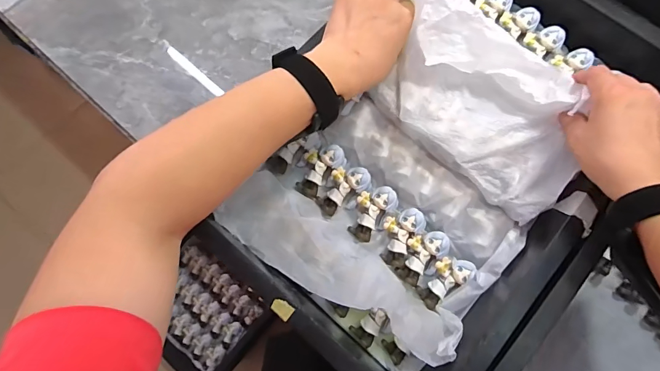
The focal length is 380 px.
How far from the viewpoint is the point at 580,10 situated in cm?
41.4

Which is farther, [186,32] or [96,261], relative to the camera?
[186,32]

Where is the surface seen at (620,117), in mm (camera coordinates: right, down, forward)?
(227, -53, 292)

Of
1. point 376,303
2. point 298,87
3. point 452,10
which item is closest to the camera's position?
point 298,87

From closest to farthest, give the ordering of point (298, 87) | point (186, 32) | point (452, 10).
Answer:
point (298, 87) < point (452, 10) < point (186, 32)

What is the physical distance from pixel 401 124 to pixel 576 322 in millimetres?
264

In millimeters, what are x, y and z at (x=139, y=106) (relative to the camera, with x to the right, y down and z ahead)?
(-234, -97, 479)

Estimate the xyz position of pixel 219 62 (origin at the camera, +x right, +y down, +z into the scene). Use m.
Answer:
(-0.137, -0.153, 0.482)

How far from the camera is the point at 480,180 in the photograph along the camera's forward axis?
37.9 centimetres

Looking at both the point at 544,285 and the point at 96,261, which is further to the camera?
the point at 544,285

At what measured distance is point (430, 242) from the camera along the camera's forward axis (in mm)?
384

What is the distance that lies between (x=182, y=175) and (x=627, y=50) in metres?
0.45

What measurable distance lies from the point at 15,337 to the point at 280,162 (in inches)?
10.34

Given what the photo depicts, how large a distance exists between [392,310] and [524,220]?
0.503ft

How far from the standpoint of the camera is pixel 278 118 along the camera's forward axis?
28.9 cm

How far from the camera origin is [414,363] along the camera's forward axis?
0.37 m

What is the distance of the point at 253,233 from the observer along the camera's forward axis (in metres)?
0.38

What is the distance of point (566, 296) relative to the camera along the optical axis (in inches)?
12.22

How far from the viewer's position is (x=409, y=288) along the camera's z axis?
0.39m

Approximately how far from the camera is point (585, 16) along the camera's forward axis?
412 millimetres

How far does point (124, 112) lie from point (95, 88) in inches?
2.15

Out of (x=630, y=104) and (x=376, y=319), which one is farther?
(x=376, y=319)

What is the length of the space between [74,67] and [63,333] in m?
0.42
